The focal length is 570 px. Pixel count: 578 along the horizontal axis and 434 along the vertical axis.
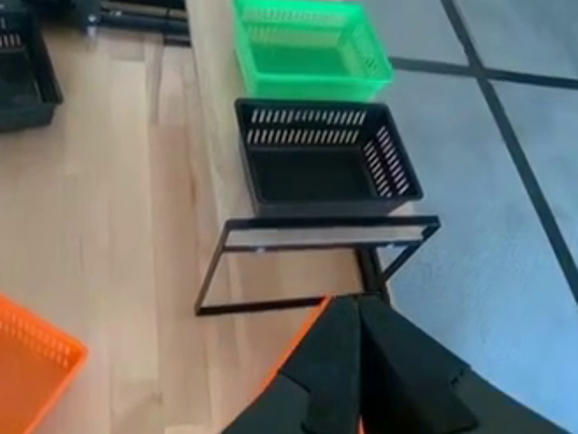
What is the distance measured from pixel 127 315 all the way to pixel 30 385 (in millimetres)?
111

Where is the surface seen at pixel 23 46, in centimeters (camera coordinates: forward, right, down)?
(72.0, -33.4, -21.5)

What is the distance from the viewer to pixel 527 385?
1616 mm

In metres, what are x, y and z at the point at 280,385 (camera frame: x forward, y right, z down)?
(0.068, -0.001, 0.020)

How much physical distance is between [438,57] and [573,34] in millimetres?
906

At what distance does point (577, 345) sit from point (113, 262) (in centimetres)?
161.5

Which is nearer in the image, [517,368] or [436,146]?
[517,368]

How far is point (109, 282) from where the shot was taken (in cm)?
59.9

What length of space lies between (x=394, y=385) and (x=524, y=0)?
10.205ft

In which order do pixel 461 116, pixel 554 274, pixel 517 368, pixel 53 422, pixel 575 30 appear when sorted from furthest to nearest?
pixel 575 30, pixel 461 116, pixel 554 274, pixel 517 368, pixel 53 422

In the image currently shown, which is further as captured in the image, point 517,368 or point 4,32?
point 517,368

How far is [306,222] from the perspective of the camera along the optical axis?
0.48 meters

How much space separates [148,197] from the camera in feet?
2.19

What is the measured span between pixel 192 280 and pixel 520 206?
166.3cm

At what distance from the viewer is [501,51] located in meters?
2.46

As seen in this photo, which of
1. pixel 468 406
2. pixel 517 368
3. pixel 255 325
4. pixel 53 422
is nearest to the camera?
pixel 468 406

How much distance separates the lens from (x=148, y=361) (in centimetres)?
56.7

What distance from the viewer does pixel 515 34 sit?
2572mm

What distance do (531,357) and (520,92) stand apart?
1.19 m

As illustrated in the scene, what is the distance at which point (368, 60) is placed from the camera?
2.002 feet

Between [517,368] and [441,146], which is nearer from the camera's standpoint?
[517,368]

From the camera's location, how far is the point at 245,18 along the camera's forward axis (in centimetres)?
59.5

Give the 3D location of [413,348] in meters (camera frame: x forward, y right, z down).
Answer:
(0.079, 0.018, 0.019)
